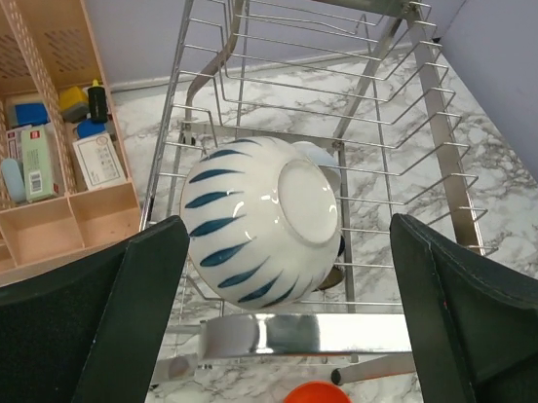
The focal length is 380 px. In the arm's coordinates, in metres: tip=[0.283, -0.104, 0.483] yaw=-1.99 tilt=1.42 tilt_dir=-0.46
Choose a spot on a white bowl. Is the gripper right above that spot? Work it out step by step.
White bowl: pixel (258, 207)
Where the gripper would land: (263, 268)
Gap right in the image ≈ -0.006 m
Gap up in the image ≈ 0.028 m
Image right, in the arm's axes = (cos(yaw), sin(yaw)) = (cos(-1.99), sin(-1.99)) = (-0.407, -0.913)
Image up, in the arm's axes = (-sin(yaw), cos(yaw)) = (0.913, -0.407)
Move = gap right × image right + gap up × image up = -0.006 × (-0.407, -0.913) + 0.028 × (0.913, -0.407) = (0.028, -0.006) m
Goal = tip + move = (0.283, -0.104) + (0.028, -0.006) = (0.311, -0.110) m
Length of the move = √(0.028² + (-0.006)²) = 0.029 m
Lined up (within 0.02 m)? 0.029 ≥ 0.02, so no
